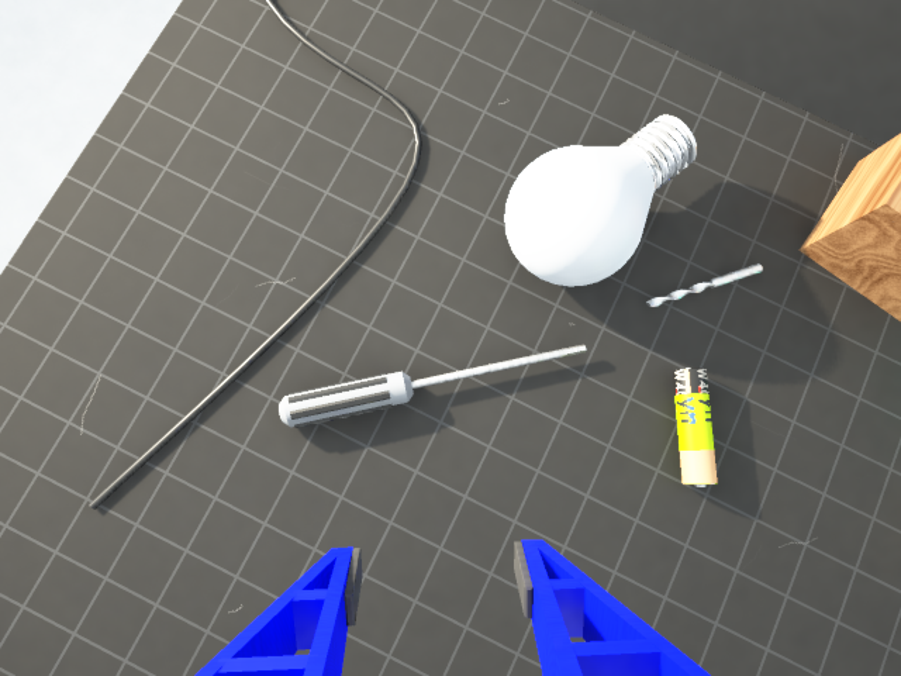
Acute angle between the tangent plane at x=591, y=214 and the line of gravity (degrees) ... 71
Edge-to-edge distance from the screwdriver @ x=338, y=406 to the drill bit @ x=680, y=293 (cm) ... 3.8
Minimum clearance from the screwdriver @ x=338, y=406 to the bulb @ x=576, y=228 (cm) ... 2.7
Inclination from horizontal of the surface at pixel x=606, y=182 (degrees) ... 14
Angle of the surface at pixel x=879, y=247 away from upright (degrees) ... 0
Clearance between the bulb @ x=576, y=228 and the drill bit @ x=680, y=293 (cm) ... 2.8
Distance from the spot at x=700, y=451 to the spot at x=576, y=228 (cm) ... 11.1
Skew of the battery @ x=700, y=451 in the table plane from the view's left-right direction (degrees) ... 88
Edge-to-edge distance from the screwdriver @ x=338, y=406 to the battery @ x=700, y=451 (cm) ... 4.0
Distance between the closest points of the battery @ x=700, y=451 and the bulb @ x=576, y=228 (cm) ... 5.3
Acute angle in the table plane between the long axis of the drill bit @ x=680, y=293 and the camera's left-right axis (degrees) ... 19
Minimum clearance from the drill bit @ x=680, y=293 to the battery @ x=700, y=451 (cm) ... 3.1
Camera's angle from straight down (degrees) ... 11
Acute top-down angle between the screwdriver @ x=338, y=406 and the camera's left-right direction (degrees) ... 12
